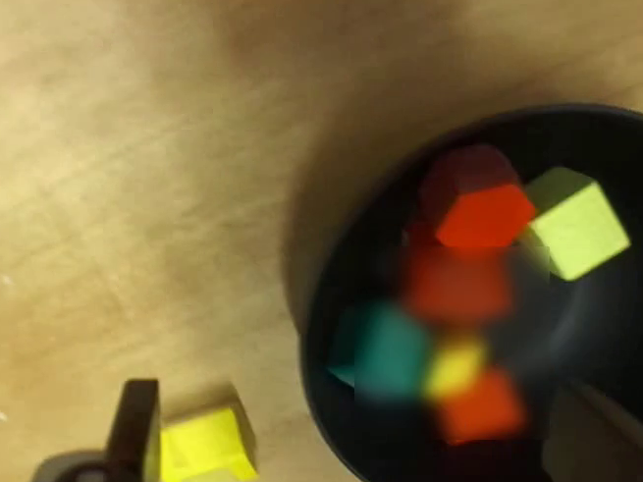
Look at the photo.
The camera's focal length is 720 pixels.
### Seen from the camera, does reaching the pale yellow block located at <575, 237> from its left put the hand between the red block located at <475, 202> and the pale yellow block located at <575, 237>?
yes

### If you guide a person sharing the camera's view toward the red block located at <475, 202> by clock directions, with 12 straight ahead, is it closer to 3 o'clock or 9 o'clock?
3 o'clock

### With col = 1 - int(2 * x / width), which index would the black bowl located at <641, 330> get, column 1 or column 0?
column 0

